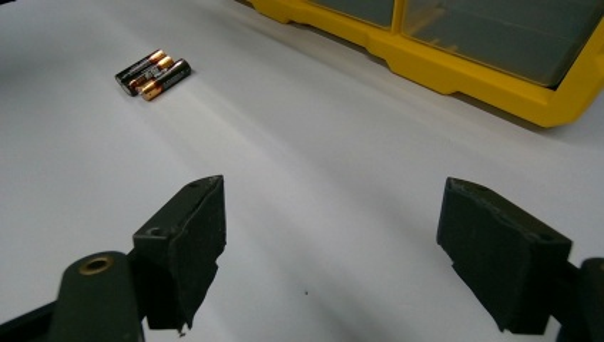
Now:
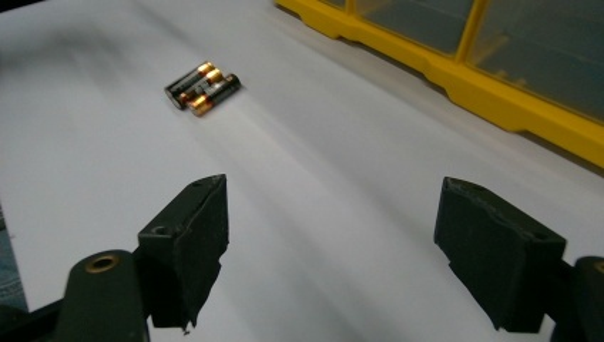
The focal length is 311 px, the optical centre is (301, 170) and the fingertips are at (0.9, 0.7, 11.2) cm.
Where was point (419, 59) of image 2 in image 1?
[360, 34]
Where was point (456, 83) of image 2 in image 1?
[395, 53]
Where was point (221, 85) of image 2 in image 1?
[171, 70]
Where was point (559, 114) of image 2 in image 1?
[486, 73]
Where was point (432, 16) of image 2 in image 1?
out of view
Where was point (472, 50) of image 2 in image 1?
[405, 21]
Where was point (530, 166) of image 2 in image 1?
[461, 123]
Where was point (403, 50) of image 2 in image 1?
[346, 27]
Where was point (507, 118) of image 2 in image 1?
[442, 82]
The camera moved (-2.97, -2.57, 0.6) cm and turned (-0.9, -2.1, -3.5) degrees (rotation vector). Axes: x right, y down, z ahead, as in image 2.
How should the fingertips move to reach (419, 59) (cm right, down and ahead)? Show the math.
Match in image 1: (360, 34)
Lens distortion: small
With the camera's turn undone = (360, 34) rotated by (0.9, 2.1, 3.5) degrees = (381, 31)
Shift in x = 381 - 419 = -38 px
Pixels from centre = 381 - 301 = 80 px
Depth = (focal length * move right - pixels from centre * move ahead) / shift = (311 * (-2.97) - 80 * 0.6) / (-38) = (-923.67 - 48) / (-38) = -971.67 / (-38) = 25.6 cm
Right of the camera: about 9.8 cm
Down from the camera: about -9.3 cm
From the fingertips = (right, down, depth) - fingertips = (9.8, -9.3, 25.6) - (0.9, 0.7, 11.2) = (8.9, -10.0, 14.4) cm
Between the fingers? no
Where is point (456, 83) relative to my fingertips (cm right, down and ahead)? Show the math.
Match in image 1: (395, 53)
Lens distortion: small
With the camera's turn undone = (395, 53) rotated by (0.9, 2.1, 3.5) degrees = (415, 52)
Shift in x = 415 - 456 = -41 px
Pixels from centre = 415 - 301 = 114 px
Depth = (focal length * move right - pixels from centre * move ahead) / shift = (311 * (-2.97) - 114 * 0.6) / (-41) = (-923.67 - 68.4) / (-41) = -992.07 / (-41) = 24.2 cm
Right of the camera: about 12.2 cm
Down from the camera: about -6.9 cm
From the fingertips = (right, down, depth) - fingertips = (12.2, -6.9, 24.2) - (0.9, 0.7, 11.2) = (11.3, -7.6, 13.0) cm
Between the fingers? no
